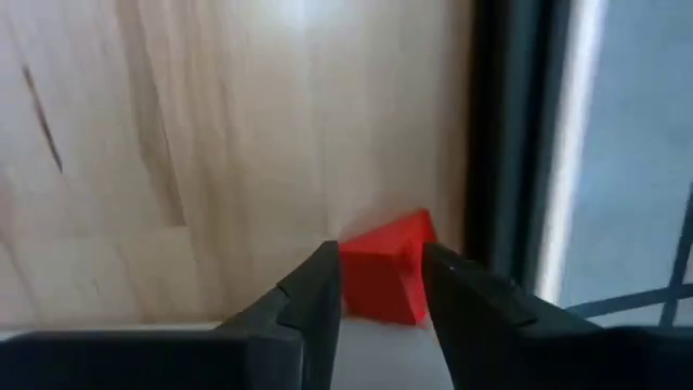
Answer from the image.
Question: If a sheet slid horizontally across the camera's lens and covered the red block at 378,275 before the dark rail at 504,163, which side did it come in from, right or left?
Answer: left

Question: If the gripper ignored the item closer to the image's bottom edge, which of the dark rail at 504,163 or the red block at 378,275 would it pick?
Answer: the dark rail

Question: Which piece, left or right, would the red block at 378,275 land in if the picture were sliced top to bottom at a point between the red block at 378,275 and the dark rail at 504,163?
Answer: left

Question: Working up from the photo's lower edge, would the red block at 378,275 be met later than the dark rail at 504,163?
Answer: no

